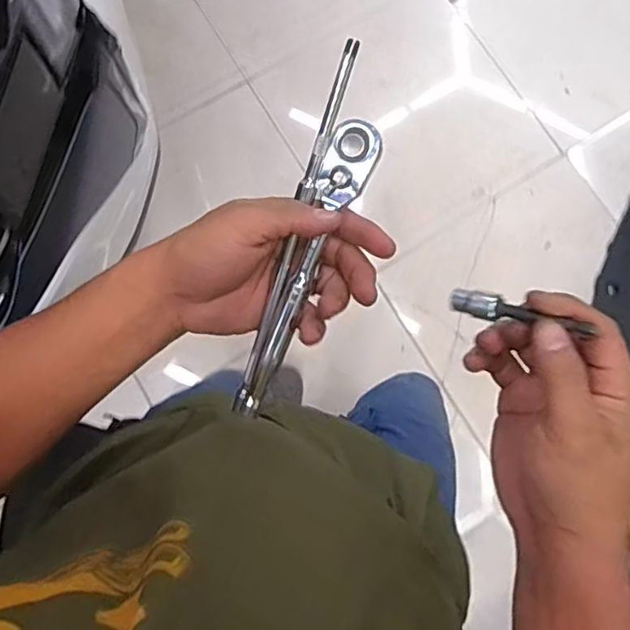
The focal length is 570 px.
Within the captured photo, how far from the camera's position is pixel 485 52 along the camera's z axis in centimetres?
146.1

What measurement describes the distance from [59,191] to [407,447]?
20.46 inches

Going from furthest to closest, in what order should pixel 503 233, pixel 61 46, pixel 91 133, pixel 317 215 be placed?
pixel 503 233
pixel 91 133
pixel 61 46
pixel 317 215

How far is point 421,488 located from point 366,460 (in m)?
0.06

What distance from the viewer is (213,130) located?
1.43 meters

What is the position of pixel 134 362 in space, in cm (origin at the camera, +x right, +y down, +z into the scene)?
(-11.3, 2.6, 36.5)

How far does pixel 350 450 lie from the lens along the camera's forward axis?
0.63 meters

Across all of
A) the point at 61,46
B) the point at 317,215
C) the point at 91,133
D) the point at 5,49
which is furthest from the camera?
the point at 91,133

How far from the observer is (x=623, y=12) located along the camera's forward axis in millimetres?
1494

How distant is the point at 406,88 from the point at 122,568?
4.818 feet

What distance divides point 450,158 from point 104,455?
117.4 centimetres

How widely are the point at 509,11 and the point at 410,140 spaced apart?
482 millimetres

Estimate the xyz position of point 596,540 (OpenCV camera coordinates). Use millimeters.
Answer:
(137, 105, 308)

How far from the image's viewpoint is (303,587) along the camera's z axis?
13.00 inches

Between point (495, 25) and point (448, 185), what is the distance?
50.1 centimetres

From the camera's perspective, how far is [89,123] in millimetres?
696

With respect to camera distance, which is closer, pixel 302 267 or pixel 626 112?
pixel 302 267

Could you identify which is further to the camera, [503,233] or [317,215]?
[503,233]

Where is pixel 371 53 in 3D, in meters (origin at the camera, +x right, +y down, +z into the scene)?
(0.159, -0.733, 1.478)

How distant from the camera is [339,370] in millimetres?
1429

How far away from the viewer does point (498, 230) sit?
1446mm

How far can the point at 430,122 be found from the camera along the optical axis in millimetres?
1448
